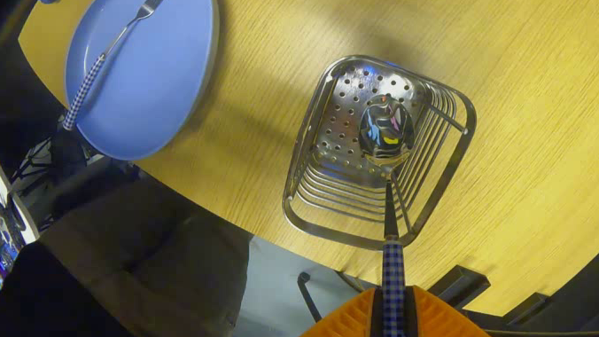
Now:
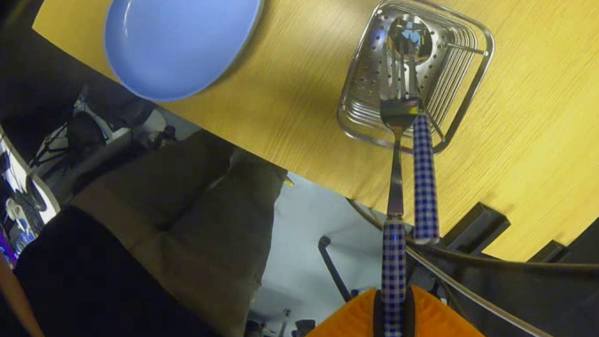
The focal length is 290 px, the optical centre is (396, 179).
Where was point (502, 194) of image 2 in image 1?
[482, 256]
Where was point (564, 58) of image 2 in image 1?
[557, 110]
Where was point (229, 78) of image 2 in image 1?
[185, 130]
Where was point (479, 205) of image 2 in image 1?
[457, 268]
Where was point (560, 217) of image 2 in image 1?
[544, 272]
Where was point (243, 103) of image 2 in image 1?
[201, 158]
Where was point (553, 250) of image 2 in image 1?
[535, 302]
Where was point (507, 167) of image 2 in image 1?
[487, 229]
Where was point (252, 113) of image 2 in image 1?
[211, 171]
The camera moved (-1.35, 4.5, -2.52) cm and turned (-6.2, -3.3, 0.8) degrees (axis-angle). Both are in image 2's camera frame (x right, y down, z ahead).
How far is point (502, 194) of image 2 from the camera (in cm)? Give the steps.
Same point in image 1: (482, 256)
Lens distortion: too large to triangulate
Estimated depth ~ 34.9 cm
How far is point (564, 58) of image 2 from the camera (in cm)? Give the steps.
Same point in image 1: (557, 110)
Lens distortion: too large to triangulate
Estimated depth ~ 24.7 cm
